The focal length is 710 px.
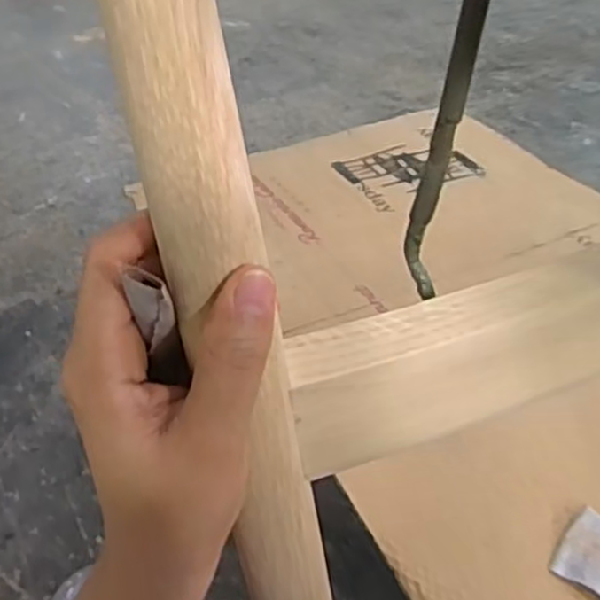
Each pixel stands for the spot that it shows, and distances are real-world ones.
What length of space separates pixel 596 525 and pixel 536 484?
0.300 ft

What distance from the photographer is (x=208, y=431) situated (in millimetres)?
243

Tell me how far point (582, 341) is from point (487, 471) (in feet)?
2.736

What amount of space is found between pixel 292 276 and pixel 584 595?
0.756 metres

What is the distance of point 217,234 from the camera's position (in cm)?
22.5

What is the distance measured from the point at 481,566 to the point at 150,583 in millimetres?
864

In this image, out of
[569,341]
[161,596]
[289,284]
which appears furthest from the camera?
[289,284]

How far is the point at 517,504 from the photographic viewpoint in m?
1.122

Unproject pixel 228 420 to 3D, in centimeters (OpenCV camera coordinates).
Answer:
(-2.6, 3.9, 24.3)

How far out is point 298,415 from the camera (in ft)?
0.930

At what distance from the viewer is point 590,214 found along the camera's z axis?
5.427 ft

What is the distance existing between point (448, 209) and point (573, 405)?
0.655m

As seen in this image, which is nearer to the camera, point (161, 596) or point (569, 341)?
point (161, 596)

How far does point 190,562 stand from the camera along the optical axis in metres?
0.264

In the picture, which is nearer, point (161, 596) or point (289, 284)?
point (161, 596)

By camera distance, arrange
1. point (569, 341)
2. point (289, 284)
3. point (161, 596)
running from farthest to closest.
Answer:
point (289, 284), point (569, 341), point (161, 596)

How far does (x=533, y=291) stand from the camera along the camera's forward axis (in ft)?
1.078

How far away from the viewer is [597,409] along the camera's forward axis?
123.0 cm

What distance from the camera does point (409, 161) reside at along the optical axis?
72.18 inches

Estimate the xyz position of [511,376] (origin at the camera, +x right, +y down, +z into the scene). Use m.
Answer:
(0.091, 0.031, 0.333)

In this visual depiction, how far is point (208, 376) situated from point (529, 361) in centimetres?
16.1

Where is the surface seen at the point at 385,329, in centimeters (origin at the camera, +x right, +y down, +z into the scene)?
(3.4, 1.0, 30.7)
